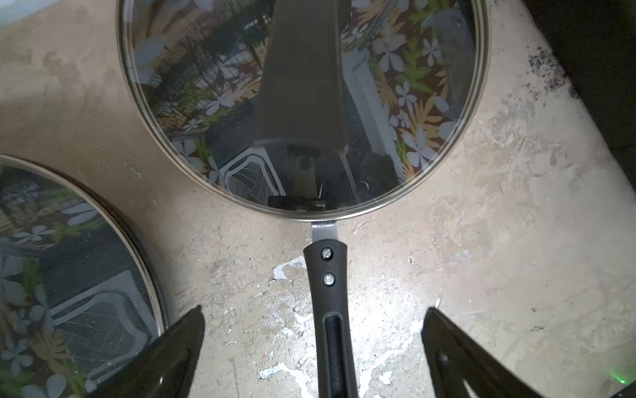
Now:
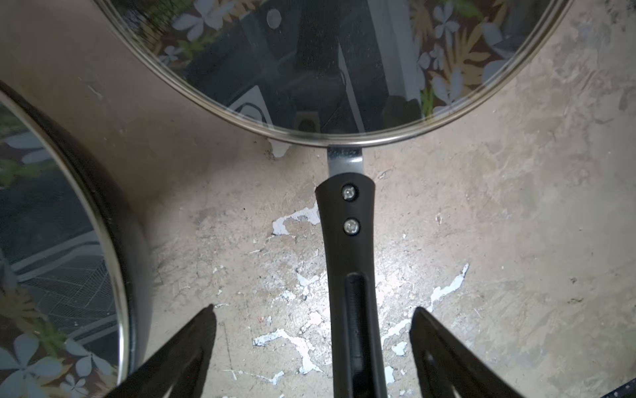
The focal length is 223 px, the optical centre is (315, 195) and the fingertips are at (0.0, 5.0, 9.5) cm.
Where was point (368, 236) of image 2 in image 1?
[342, 286]
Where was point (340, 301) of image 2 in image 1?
[322, 338]
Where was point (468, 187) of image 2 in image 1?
[433, 233]
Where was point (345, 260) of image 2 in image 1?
[325, 306]
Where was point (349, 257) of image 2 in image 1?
[328, 303]
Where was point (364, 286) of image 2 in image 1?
[340, 326]
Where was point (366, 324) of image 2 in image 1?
[342, 355]
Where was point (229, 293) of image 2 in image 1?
[237, 332]
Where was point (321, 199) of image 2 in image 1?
[307, 258]
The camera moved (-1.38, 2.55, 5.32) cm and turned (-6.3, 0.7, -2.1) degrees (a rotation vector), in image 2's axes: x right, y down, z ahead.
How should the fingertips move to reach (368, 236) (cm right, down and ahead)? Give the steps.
Same point in image 1: (342, 286)
Lens distortion: small
Corrected for the turn = (342, 286) rotated by (6.3, -0.7, 2.1) degrees = (335, 259)
Disparity in x = 335 − 368 = -33 px
Pixels from centre = 335 − 315 = 20 px
Depth = (focal length × move right − pixels from centre × move ahead) ÷ disparity = (223 × (-1.38) − 20 × 5.32) ÷ (-33) = (-307.74 − 106.4) ÷ (-33) = -414.14 ÷ (-33) = 12.5 cm
Right of the camera ≈ 3.0 cm
Down from the camera ≈ 2.1 cm
Offset = (right, down, depth) − fingertips = (3.0, 2.1, 12.5) − (0.0, 5.0, 9.5) = (3.0, -2.9, 3.0) cm
Between the fingers? no
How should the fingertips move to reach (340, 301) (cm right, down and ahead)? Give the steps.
Same point in image 1: (322, 338)
Lens distortion: small
Corrected for the turn = (322, 338) rotated by (6.3, -0.7, 2.1) degrees = (314, 306)
Disparity in x = 314 − 340 = -26 px
Pixels from centre = 314 − 315 = -1 px
Depth = (focal length × move right − pixels from centre × move ahead) ÷ disparity = (223 × (-1.38) − (-1) × 5.32) ÷ (-26) = (-307.74 − (-5.32)) ÷ (-26) = -302.42 ÷ (-26) = 11.6 cm
Right of the camera ≈ 1.3 cm
Down from the camera ≈ 5.2 cm
Offset = (right, down, depth) − fingertips = (1.3, 5.2, 11.6) − (0.0, 5.0, 9.5) = (1.3, 0.2, 2.1) cm
Between the fingers? no
